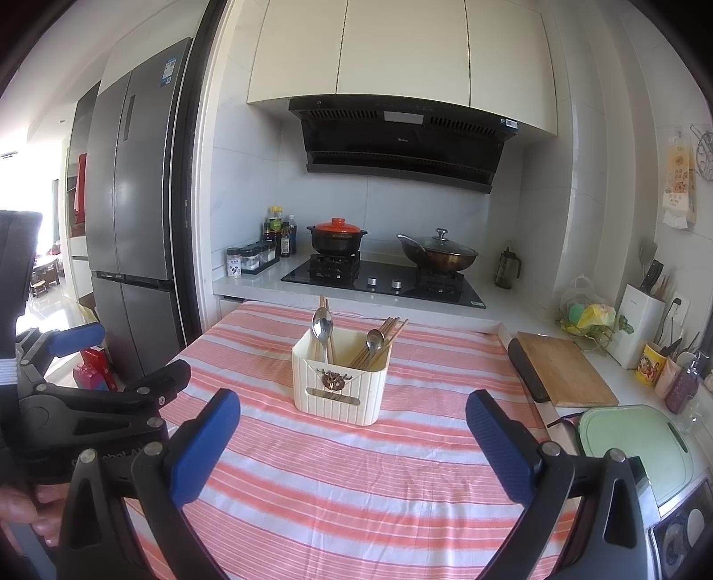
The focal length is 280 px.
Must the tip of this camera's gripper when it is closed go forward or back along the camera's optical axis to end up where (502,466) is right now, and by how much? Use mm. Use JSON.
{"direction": "back", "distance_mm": 54}

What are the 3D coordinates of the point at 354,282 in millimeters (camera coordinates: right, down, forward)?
(9, -98, 1019)

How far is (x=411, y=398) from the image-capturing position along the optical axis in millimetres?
532

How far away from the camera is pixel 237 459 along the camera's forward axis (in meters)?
0.357

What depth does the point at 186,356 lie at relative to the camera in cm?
57.9

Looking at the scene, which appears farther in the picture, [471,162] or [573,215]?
[471,162]

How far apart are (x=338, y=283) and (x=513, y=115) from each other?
951mm

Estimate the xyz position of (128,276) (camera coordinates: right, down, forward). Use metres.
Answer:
(-1.035, -0.147, 0.950)

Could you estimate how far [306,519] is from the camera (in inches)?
11.09

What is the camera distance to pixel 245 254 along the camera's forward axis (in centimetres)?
99.2

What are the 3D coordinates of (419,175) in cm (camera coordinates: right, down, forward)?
(30.8, -60.2, 111.2)

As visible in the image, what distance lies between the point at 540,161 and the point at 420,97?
59.3cm

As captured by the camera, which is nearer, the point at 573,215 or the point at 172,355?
the point at 573,215

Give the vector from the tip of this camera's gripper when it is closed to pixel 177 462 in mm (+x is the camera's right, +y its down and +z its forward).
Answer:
(-52, 8, -71)

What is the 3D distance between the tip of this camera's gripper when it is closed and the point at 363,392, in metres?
0.316

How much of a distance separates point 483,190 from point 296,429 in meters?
1.221

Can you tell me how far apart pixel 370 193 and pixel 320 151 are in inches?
12.73

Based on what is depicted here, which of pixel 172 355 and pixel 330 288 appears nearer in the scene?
pixel 330 288

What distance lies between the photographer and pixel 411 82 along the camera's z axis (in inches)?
28.37

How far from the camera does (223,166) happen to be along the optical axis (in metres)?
0.835

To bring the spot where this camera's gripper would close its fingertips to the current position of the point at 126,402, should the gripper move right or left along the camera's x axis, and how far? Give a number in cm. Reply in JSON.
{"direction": "left", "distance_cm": 10.2}

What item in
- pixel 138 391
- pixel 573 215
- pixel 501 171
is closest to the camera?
pixel 138 391

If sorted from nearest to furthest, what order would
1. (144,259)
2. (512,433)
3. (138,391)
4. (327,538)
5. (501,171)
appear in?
(512,433)
(138,391)
(327,538)
(144,259)
(501,171)

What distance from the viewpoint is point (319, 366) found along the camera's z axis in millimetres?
428

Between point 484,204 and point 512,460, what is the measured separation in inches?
54.39

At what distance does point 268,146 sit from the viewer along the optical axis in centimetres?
110.8

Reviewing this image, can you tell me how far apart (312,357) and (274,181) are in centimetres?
111.6
